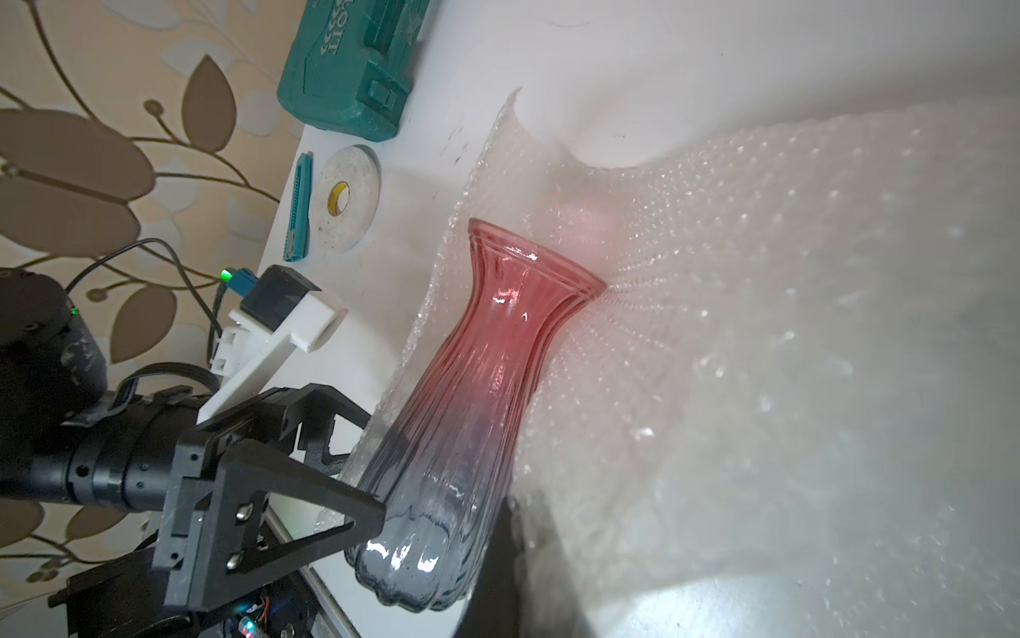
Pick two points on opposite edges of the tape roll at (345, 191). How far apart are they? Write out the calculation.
Real size ≈ 12.3 cm
Edge pixels: (333, 251), (355, 146)
Size in pixels = √((355 − 333)² + (251 − 146)²) = 107 px
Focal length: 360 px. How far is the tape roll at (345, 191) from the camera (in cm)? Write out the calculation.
Distance from the camera = focal length × real size ÷ size in pixels = 360 × 12.3 ÷ 107 = 41.4 cm
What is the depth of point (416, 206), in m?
0.375
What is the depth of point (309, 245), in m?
0.459
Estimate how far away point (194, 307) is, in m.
0.547
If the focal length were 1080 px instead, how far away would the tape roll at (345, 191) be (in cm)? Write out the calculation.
Distance from the camera = focal length × real size ÷ size in pixels = 1080 × 12.3 ÷ 107 = 124.1 cm
